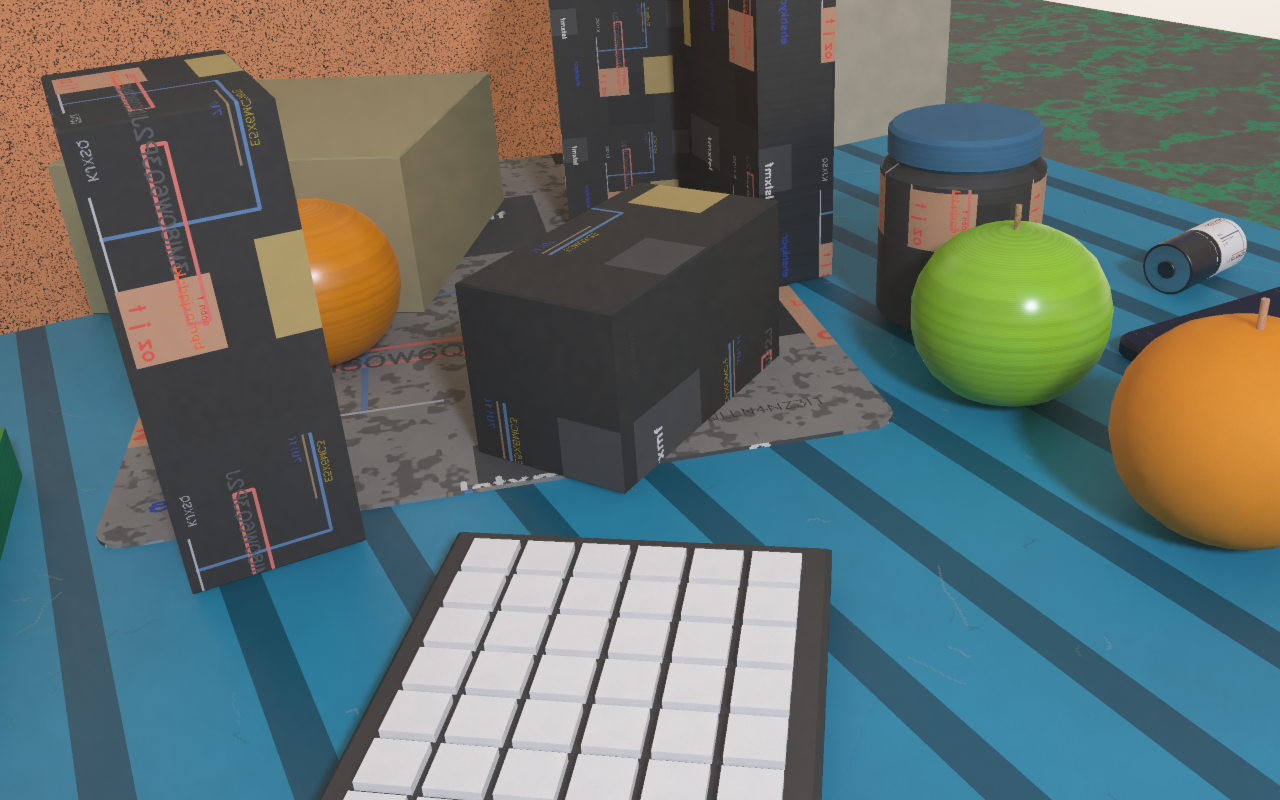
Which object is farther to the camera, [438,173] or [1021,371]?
[438,173]

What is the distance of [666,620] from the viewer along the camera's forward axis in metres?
0.360

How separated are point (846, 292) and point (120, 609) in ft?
1.226

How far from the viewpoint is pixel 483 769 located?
31.0 cm

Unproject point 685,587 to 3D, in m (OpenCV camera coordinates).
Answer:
(0.015, 0.060, 0.378)

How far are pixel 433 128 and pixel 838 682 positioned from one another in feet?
1.300

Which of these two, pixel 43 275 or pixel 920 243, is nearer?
pixel 920 243

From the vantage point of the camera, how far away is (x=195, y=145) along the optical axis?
353 mm

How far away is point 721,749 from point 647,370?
0.168 m

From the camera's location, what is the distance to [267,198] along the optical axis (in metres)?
0.369

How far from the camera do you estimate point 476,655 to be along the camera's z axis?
13.99 inches

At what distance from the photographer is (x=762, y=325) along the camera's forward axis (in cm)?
52.5

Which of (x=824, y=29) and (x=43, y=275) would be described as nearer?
(x=824, y=29)

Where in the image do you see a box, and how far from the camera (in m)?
[621,331], 0.424 m

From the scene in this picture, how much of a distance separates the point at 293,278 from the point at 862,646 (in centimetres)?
21.6

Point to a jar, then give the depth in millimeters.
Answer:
(950, 187), 516 millimeters

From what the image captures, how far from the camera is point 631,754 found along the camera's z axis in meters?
0.314

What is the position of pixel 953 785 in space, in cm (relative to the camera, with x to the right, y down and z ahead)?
(8.4, 10.3, 31.7)

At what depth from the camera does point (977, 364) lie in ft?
1.524
